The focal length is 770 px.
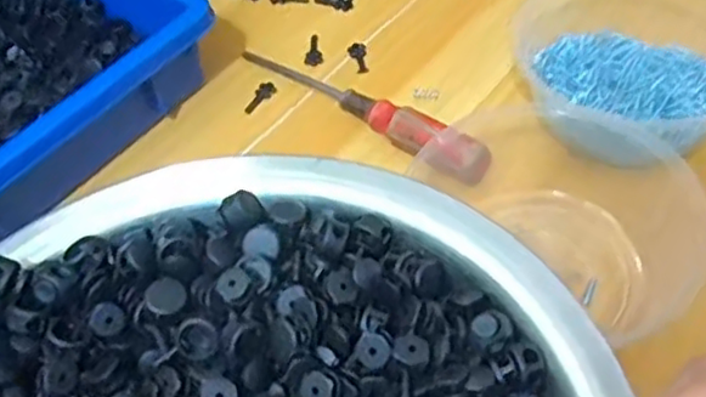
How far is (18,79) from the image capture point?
0.507 m

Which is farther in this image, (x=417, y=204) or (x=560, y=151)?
(x=560, y=151)

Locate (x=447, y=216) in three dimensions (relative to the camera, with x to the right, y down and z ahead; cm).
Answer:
(4.0, 0.8, 32.2)

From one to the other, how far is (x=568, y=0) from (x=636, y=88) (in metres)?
0.113

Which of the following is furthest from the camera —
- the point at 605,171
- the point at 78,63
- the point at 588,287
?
the point at 78,63

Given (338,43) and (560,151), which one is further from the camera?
(338,43)

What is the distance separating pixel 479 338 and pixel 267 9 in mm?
369

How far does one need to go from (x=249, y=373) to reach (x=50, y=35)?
348 mm

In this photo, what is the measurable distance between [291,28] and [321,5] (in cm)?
3.2

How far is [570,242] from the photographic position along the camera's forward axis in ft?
1.361

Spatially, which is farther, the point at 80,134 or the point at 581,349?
the point at 80,134

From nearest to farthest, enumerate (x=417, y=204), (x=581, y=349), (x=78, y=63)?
(x=581, y=349) → (x=417, y=204) → (x=78, y=63)

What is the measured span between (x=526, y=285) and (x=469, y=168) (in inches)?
5.72

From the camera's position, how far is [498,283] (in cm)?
30.4

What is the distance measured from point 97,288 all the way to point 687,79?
1.175 ft

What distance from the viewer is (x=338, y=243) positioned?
1.052 ft

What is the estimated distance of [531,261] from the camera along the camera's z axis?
0.990 ft

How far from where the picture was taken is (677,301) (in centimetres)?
35.3

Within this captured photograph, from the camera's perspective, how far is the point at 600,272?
403 millimetres

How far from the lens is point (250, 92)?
528 mm

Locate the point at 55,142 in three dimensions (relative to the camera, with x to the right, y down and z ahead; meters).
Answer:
(-0.178, -0.033, 0.462)

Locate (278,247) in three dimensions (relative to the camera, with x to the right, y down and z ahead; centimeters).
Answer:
(-3.1, 2.0, 32.4)

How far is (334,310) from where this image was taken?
30.7 centimetres
